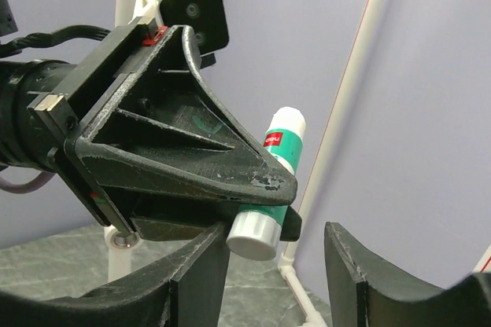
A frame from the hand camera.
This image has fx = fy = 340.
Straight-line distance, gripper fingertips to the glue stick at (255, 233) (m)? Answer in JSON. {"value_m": 0.024}
